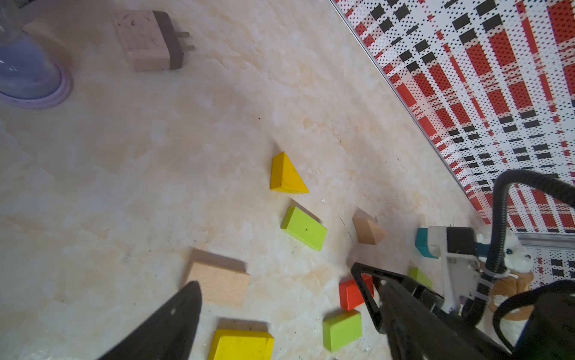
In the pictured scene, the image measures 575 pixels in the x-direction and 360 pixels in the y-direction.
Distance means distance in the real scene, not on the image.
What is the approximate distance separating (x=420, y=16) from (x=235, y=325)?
565 mm

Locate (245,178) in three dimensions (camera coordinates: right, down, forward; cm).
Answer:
(-5.3, 0.1, 23.6)

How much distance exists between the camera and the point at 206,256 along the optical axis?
0.203 metres

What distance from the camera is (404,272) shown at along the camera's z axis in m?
0.388

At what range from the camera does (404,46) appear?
441mm

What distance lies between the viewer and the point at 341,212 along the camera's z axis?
316 mm

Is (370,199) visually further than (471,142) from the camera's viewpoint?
No

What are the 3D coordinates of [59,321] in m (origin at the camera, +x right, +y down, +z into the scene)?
(-0.165, 0.096, 0.144)

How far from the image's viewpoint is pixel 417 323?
2.75 inches

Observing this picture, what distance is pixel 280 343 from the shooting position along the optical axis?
0.763 feet

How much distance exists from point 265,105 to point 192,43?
0.100 meters

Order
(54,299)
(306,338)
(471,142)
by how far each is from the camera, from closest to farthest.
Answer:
(54,299)
(306,338)
(471,142)

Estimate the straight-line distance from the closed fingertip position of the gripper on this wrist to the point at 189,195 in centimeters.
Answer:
15.0

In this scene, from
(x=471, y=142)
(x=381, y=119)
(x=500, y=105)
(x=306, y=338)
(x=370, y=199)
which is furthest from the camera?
(x=471, y=142)

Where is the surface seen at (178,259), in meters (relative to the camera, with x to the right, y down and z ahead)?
(-0.105, 0.072, 0.189)

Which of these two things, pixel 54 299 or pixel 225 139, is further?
pixel 225 139

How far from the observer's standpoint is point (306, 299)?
0.259 metres

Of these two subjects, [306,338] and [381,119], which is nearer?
[306,338]

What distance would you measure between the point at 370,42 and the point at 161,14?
43.4cm

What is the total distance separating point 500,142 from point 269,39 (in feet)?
2.027

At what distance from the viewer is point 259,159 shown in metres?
0.250

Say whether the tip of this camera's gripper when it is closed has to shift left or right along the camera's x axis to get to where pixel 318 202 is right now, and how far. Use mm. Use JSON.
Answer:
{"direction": "right", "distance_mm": 40}

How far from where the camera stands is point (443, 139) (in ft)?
1.889

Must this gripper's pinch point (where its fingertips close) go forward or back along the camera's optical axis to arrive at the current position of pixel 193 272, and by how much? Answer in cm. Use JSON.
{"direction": "forward", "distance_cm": 8.6}

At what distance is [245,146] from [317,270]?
180 mm

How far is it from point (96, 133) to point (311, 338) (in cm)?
30.7

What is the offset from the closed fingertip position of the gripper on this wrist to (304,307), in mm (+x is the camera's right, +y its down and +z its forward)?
(17, 102, 161)
